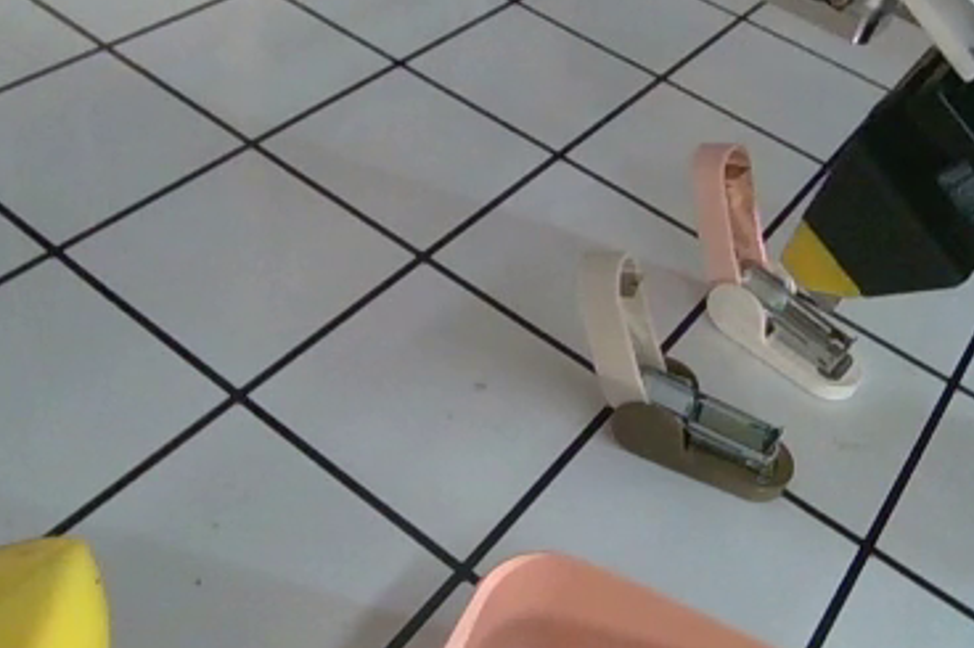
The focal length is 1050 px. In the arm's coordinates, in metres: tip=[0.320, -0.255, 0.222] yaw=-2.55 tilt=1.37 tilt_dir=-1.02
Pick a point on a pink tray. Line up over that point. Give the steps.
Pink tray: at (607, 612)
Where the gripper would land: below the image
Offset right in the image ≈ 0.049 m
Offset up in the image ≈ 0.109 m
Image right, in the arm's axes = (cos(yaw), sin(yaw)) = (cos(-2.55), sin(-2.55)) = (-0.830, -0.558)
Image up, in the arm's axes = (-sin(yaw), cos(yaw)) = (0.558, -0.830)
Move = offset right · image right + offset up · image up = 0.049 · (-0.830, -0.558) + 0.109 · (0.558, -0.830) = (0.020, -0.118) m
New position = tip + move = (0.320, -0.255) + (0.020, -0.118) = (0.340, -0.373) m
Length of the move = √(0.020² + (-0.118)²) = 0.120 m
Lined up to begin with (within 0.02 m)? 0.120 ≥ 0.02, so no
